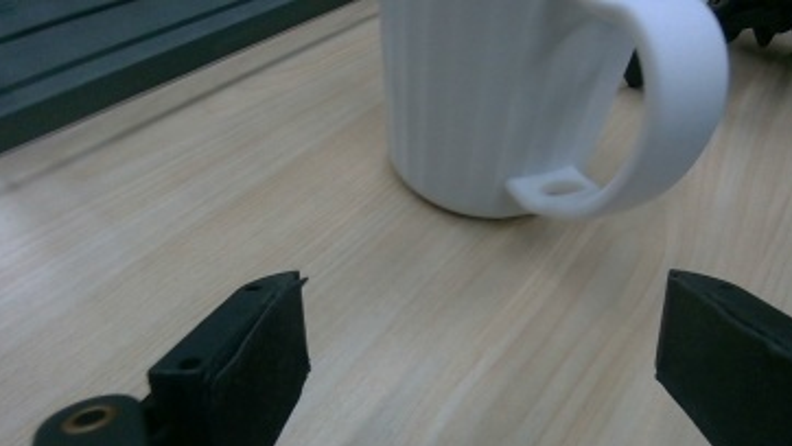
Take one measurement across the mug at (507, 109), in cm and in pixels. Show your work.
Physical size ~ 10.6 cm
Endpoints: (388, 109), (723, 109)
Apparent size = 723 - 388 = 335 px
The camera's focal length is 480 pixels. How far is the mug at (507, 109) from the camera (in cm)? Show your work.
Distance from the camera = focal length * physical size / apparent size = 480 * 10.6 / 335 = 15.2 cm
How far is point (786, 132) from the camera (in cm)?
24.1
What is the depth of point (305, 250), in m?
0.17
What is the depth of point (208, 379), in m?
0.06
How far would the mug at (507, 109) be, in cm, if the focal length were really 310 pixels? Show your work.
Distance from the camera = focal length * physical size / apparent size = 310 * 10.6 / 335 = 9.8 cm
